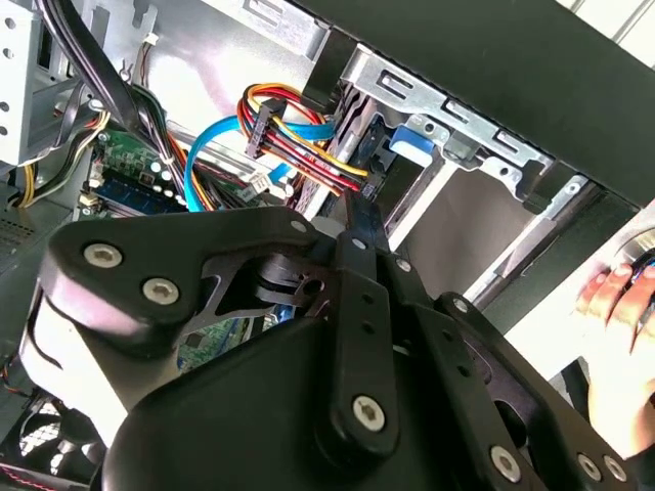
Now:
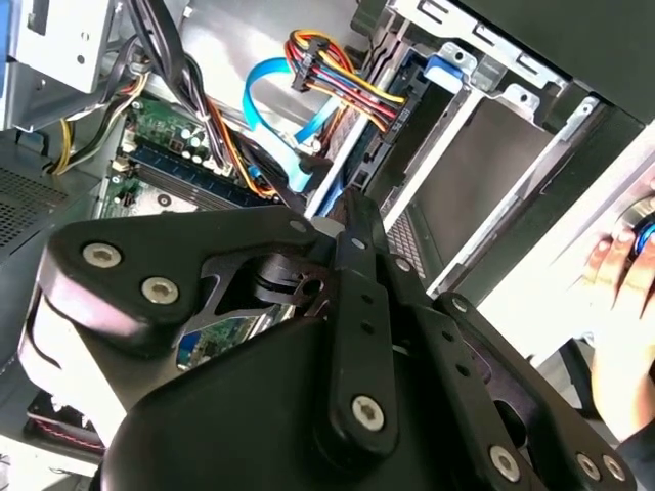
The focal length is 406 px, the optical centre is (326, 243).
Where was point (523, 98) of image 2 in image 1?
[503, 171]
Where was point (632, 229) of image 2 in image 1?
[631, 264]
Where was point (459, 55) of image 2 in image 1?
[428, 127]
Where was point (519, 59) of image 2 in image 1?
[496, 137]
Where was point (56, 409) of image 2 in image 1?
[25, 452]
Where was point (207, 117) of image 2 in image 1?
[171, 159]
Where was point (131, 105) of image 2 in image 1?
[97, 138]
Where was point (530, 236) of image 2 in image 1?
[510, 316]
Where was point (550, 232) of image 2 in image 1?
[532, 312]
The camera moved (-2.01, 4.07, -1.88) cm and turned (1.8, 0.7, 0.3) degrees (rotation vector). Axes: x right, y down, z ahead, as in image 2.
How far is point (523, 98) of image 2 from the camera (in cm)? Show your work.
Same point in image 1: (503, 171)
Lens distortion: small
Corrected for the turn = (503, 171) rotated by (-1.8, -0.7, -0.3) degrees = (496, 184)
Disparity in y = 184 − 98 = 86 px
Pixels from centre = 184 − 243 = -59 px
Depth = (focal length × move down − pixels from centre × move ahead) ÷ disparity = (406 × 4.07 − (-59) × (-1.88)) ÷ 86 = (1652.42 − 110.92) ÷ 86 = 1541.5 ÷ 86 = 17.9 cm
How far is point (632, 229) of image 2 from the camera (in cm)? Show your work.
Same point in image 1: (631, 264)
Lens distortion: small
Corrected for the turn = (631, 264) rotated by (-1.8, -0.7, -0.3) degrees = (624, 275)
Disparity in y = 275 − 229 = 46 px
Pixels from centre = 275 − 243 = 32 px
Depth = (focal length × move down − pixels from centre × move ahead) ÷ disparity = (406 × 4.07 − 32 × (-1.88)) ÷ 46 = (1652.42 − (-60.16)) ÷ 46 = 1712.58 ÷ 46 = 37.2 cm
